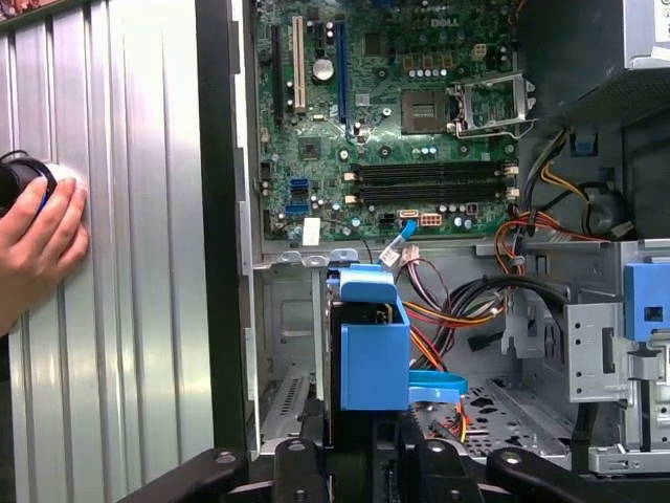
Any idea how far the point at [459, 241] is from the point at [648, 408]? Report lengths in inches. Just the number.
7.9
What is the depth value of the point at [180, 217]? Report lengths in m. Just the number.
0.422
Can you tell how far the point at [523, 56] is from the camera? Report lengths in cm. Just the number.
38.2
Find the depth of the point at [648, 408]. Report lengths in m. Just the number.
0.251
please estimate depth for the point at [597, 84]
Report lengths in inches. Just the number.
10.9
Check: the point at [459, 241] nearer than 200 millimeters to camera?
no
